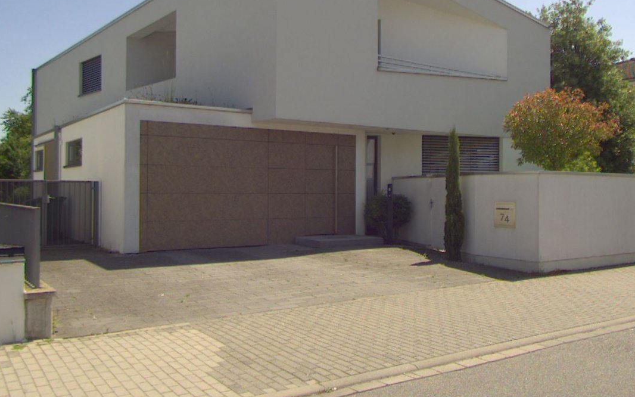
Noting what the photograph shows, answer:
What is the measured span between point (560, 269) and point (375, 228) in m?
4.64

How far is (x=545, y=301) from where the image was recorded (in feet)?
26.0

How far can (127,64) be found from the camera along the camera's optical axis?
17.1m

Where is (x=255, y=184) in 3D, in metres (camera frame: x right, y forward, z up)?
(-1.39, 12.94, 0.30)

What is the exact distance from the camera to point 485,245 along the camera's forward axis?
11409 mm

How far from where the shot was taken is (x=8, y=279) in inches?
222

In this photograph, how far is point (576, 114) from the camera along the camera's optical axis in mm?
13480

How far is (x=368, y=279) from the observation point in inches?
365

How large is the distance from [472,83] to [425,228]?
4.52m

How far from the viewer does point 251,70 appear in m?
12.6

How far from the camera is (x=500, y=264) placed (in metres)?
11.0

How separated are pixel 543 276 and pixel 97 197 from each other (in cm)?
896

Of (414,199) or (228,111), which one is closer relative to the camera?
(228,111)

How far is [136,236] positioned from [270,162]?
3.39 m

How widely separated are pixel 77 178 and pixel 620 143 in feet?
50.2

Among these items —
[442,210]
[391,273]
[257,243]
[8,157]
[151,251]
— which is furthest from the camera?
[8,157]

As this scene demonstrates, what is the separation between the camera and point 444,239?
11.9 meters

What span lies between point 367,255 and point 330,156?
3.45 meters

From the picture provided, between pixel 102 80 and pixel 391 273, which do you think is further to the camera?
pixel 102 80

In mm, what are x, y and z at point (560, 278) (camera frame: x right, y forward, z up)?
(3896, 9639, -1223)

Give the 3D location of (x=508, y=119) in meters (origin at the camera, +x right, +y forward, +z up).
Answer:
(4.48, 13.98, 1.80)

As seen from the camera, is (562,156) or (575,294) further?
(562,156)

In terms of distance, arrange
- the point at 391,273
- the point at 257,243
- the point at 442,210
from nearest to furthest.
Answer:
the point at 391,273 → the point at 442,210 → the point at 257,243
